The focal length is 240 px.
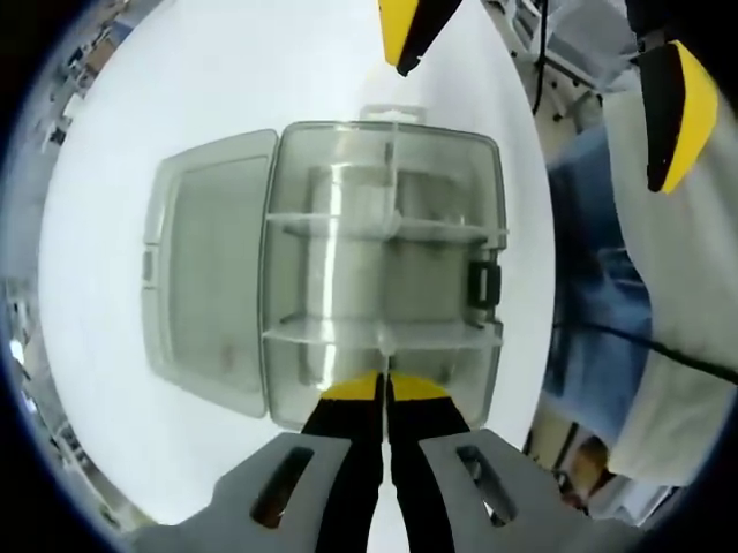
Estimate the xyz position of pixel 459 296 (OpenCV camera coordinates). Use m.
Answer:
(0.053, 0.018, 0.155)

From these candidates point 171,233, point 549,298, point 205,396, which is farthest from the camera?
point 549,298

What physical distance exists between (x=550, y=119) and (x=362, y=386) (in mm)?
1457

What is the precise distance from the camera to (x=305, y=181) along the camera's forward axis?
0.14 meters

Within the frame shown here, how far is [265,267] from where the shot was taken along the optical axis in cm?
11.0

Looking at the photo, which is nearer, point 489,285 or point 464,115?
point 489,285

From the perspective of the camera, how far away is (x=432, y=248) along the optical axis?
6.08 inches

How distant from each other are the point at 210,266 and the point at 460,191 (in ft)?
0.58

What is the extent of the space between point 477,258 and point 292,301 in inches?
4.50

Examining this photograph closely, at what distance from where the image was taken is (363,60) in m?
0.16

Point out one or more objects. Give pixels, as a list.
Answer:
- clear plastic box [346,277]
- thin clear divider [385,351]

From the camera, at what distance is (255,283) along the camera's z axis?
0.435 feet

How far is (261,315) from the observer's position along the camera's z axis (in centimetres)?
10.5

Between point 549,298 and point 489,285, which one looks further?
point 549,298

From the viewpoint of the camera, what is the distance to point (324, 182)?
5.96 inches

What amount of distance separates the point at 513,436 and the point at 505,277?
146 millimetres

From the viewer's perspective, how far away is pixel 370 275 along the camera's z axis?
153 millimetres

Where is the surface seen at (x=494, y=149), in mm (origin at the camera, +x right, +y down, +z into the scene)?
(62, -65, 111)
